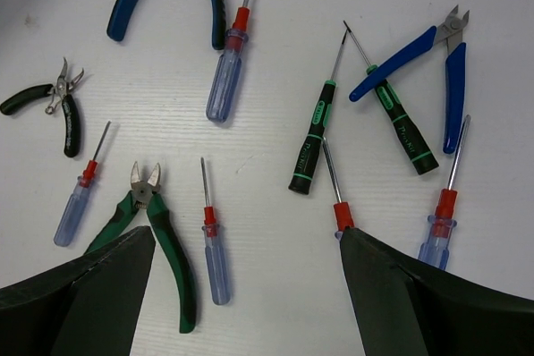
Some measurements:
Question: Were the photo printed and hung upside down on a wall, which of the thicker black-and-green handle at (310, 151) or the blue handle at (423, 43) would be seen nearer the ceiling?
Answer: the thicker black-and-green handle

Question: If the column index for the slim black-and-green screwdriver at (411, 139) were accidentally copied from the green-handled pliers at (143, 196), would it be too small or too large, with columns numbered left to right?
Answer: too small

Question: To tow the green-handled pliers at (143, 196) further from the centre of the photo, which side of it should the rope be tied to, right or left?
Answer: left

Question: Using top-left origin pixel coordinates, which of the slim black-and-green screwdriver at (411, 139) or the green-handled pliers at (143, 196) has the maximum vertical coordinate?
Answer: the green-handled pliers

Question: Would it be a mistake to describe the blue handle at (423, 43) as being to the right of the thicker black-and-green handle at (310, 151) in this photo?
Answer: no

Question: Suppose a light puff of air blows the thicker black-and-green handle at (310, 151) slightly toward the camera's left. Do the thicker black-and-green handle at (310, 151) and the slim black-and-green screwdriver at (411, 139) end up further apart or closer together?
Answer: further apart

